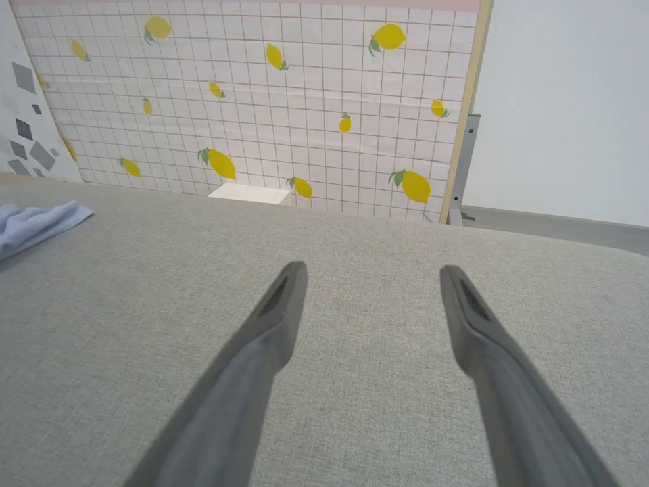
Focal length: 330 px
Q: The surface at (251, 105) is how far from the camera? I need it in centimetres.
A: 89.4 cm
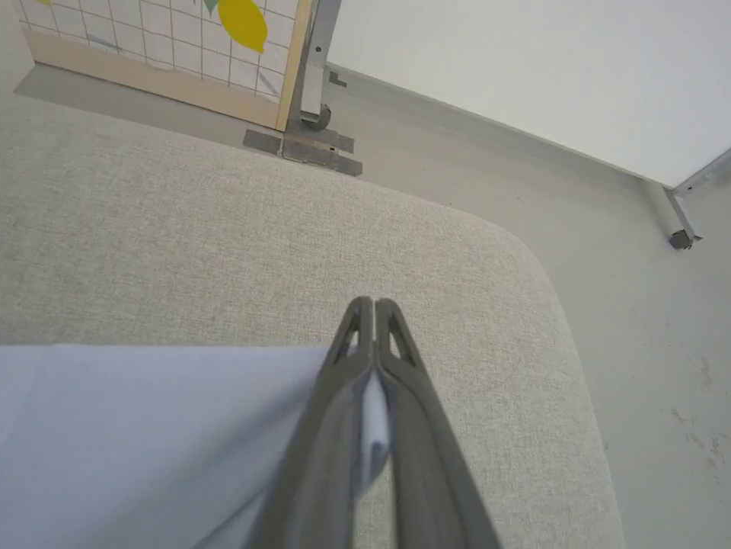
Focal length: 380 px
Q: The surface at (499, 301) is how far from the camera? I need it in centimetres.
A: 29.7 cm
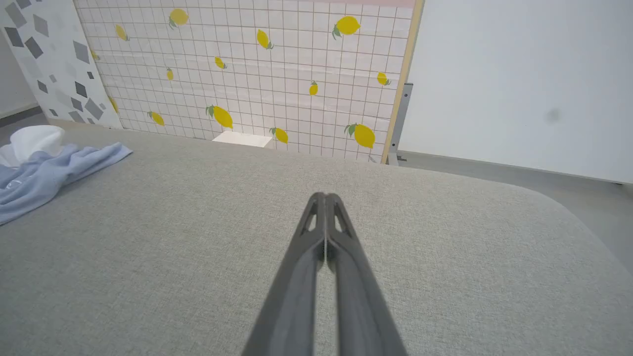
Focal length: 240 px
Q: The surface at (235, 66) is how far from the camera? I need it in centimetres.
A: 86.3 cm
